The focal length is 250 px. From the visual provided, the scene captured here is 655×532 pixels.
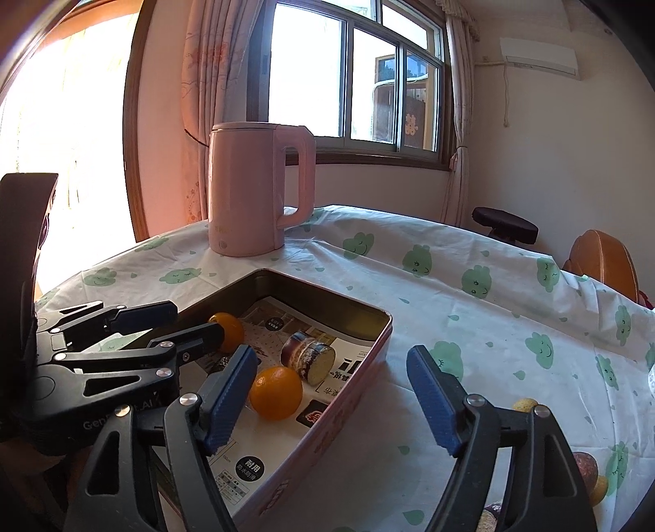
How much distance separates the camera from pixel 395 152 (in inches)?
63.01

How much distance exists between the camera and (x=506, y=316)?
26.4 cm

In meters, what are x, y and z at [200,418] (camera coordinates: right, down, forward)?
(-0.042, 0.045, 0.065)

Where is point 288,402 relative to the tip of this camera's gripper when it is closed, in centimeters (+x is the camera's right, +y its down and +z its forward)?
(-2.8, 4.1, 1.8)

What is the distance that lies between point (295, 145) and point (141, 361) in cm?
34.3

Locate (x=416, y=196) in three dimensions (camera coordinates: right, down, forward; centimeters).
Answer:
(68.5, -67.5, 182.7)

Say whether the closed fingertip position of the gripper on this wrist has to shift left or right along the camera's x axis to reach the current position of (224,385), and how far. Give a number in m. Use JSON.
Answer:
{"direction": "left", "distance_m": 0.041}

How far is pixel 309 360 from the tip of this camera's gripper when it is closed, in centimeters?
4.7

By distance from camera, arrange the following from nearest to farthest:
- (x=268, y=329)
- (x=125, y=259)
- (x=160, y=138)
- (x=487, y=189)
(x=268, y=329) → (x=125, y=259) → (x=160, y=138) → (x=487, y=189)

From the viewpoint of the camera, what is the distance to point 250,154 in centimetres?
32.0

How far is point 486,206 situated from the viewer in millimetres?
2003

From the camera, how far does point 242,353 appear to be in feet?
0.344

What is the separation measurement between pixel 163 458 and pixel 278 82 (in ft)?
4.593

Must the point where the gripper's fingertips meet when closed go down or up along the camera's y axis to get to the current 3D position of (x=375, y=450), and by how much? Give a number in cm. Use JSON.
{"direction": "down", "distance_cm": 7.5}

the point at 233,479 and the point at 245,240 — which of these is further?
the point at 245,240

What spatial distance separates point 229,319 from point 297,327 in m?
0.072

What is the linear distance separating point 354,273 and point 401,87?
1.781 metres

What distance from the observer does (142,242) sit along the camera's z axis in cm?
37.5

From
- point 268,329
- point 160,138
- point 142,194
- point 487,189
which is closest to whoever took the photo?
point 268,329

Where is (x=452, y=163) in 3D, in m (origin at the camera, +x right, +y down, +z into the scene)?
(1.095, -1.066, 1.888)

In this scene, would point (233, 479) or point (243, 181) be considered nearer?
point (233, 479)

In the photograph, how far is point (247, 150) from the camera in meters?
0.316

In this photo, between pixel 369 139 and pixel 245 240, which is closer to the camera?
pixel 245 240

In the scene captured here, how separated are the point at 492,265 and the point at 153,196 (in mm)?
1116

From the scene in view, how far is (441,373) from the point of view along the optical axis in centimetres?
9.0

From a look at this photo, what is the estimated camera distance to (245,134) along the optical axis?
0.302 m

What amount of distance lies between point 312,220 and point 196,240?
0.221m
